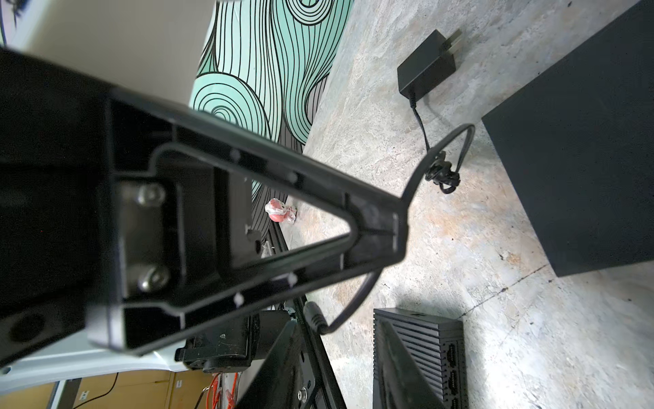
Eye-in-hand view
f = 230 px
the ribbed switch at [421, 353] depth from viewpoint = 6.3 inches
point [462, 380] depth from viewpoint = 6.0 inches
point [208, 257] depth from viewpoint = 2.8 inches
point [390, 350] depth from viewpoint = 3.0 inches
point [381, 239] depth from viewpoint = 2.4 inches
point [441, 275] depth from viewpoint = 7.4 inches
